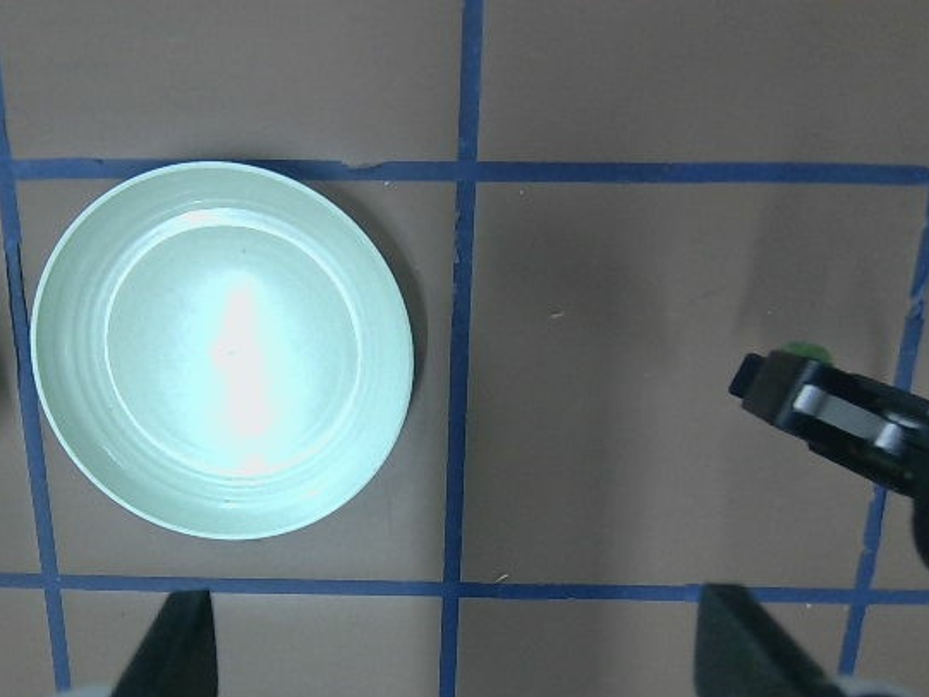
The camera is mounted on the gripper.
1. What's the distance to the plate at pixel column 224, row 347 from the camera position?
17.0 in
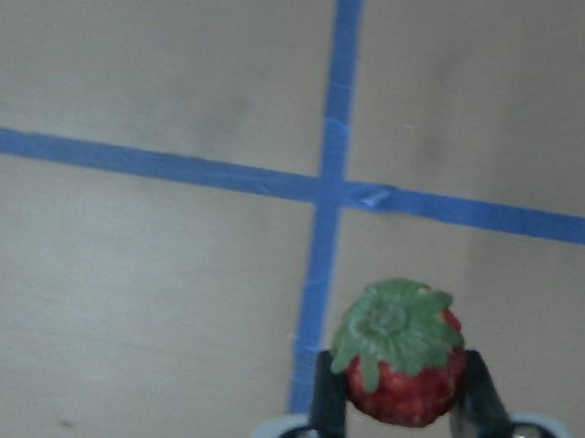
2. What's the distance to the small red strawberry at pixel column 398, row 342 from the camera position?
5.2 in
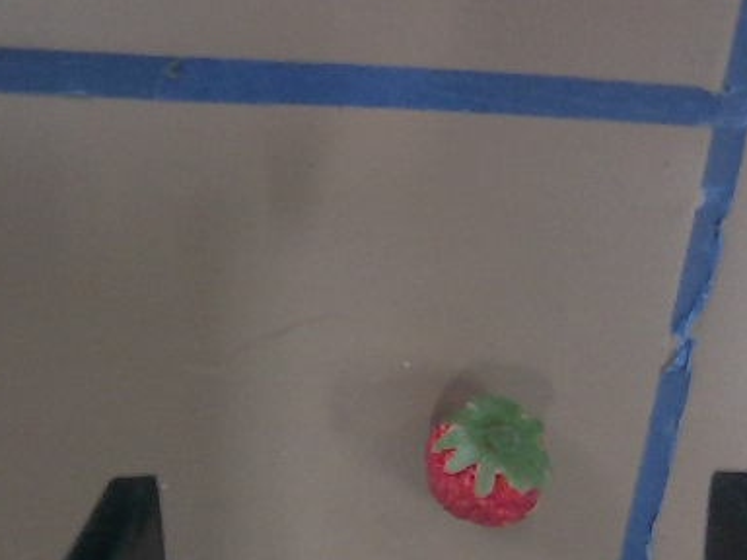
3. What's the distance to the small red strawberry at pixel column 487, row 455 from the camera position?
8.5 in
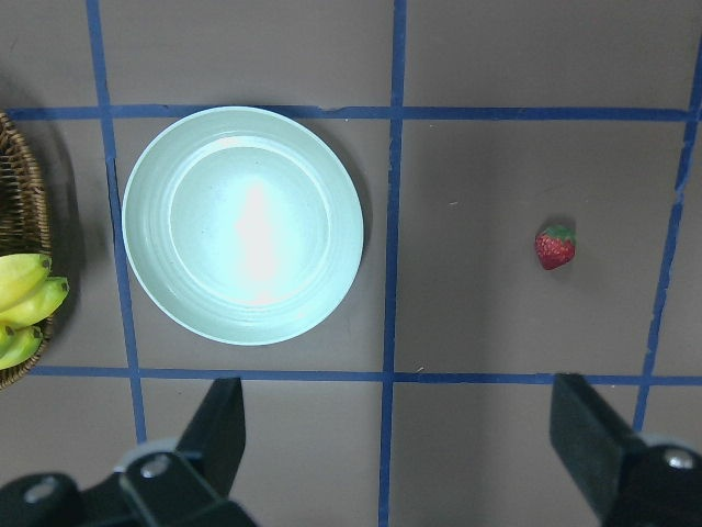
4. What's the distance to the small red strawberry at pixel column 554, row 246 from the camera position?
16.5 in
